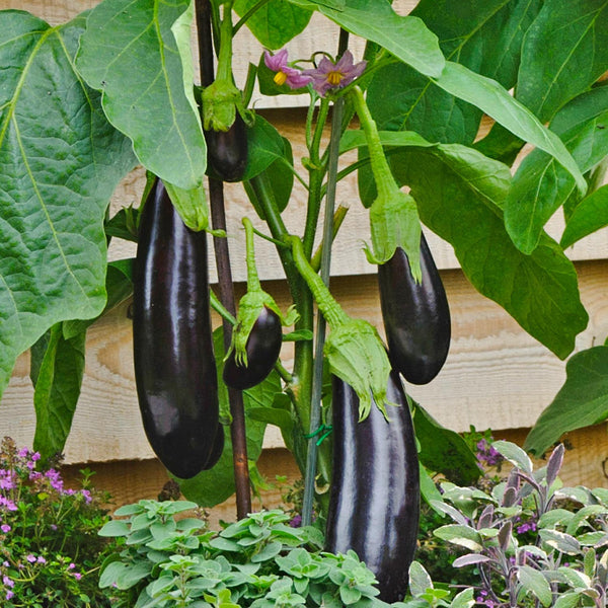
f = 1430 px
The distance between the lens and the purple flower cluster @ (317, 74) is 945 mm.
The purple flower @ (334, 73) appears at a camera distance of 944 mm.
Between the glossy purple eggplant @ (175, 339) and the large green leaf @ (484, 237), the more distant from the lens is the large green leaf.
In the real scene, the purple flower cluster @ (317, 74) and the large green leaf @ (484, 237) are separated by 220 mm, point to point.
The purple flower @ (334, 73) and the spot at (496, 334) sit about 530 mm from each other.
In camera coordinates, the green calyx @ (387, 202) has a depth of 926 mm.
